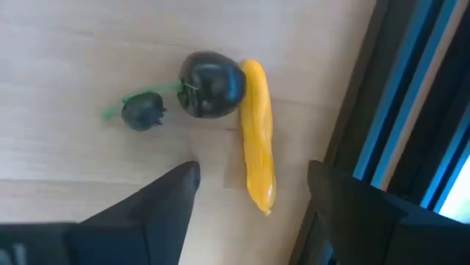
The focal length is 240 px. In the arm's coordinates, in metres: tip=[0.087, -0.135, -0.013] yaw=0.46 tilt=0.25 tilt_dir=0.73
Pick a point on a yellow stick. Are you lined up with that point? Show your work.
Yellow stick: at (258, 132)
Spot straight below the gripper: (255, 171)
Offset right in the picture ≈ 0.001 m
Offset up in the picture ≈ 0.018 m
Picture right, in the arm's axes = (cos(yaw), sin(yaw)) = (cos(0.46), sin(0.46)) = (0.896, 0.444)
Picture up, in the arm's axes = (-sin(yaw), cos(yaw)) = (-0.444, 0.896)
Move = offset right * picture right + offset up * picture up = 0.001 * (0.896, 0.444) + 0.018 * (-0.444, 0.896) = (-0.007, 0.017) m
New position = tip + move = (0.087, -0.135) + (-0.007, 0.017) = (0.080, -0.118) m
Distance to move = sqrt((-0.007)^2 + 0.017^2) = 0.018 m
Lined up (within 0.02 m)? 0.018 < 0.02, so yes
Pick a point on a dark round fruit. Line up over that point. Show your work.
Dark round fruit: at (211, 84)
Spot straight below the gripper: (255, 171)
Offset right in the picture ≈ -0.021 m
Offset up in the picture ≈ 0.041 m
Picture right, in the arm's axes = (cos(yaw), sin(yaw)) = (cos(0.46), sin(0.46)) = (0.896, 0.444)
Picture up, in the arm's axes = (-sin(yaw), cos(yaw)) = (-0.444, 0.896)
Move = offset right * picture right + offset up * picture up = -0.021 * (0.896, 0.444) + 0.041 * (-0.444, 0.896) = (-0.037, 0.027) m
New position = tip + move = (0.087, -0.135) + (-0.037, 0.027) = (0.050, -0.108) m
Distance to move = sqrt((-0.037)^2 + 0.027^2) = 0.046 m
Lined up to begin with (within 0.02 m)? 0.046 >= 0.02, so no
